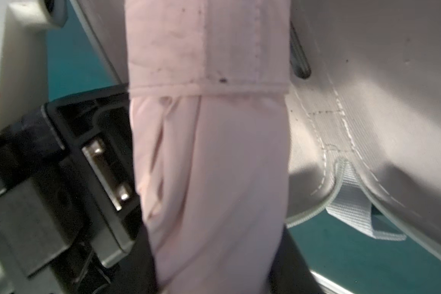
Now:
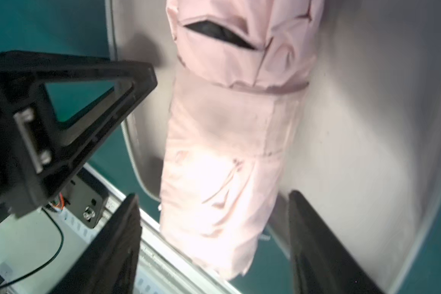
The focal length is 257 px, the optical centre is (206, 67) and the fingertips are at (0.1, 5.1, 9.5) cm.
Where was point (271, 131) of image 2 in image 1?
[215, 33]
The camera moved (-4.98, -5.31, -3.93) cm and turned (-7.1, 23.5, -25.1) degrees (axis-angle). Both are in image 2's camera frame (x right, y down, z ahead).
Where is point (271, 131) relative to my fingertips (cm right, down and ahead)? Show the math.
Match in image 1: (215, 33)
Lens distortion: small
With the camera's turn undone = (215, 33) rotated by (7.1, -23.5, 25.1) degrees = (130, -19)
Shift in y = -19 - 131 = -150 px
Pixels from centre = -19 - 67 = -86 px
Depth = (focal length * move down - pixels from centre * move ahead) / shift = (257 * (-5.31) - (-86) * (-3.93)) / (-150) = (-1364.67 - 337.98) / (-150) = -1702.65 / (-150) = 11.4 cm
Right of the camera = (x - centre x) * depth / focal length = (271 - 206) * 11.4 / 257 = 2.9 cm
Down from the camera = (y - centre y) * depth / focal length = (131 - 67) * 11.4 / 257 = 2.8 cm
From the fingertips = (right, down, depth) - fingertips = (2.9, 2.8, 11.4) - (0.1, 5.1, 9.5) = (2.8, -2.3, 1.9) cm
Between the fingers? no
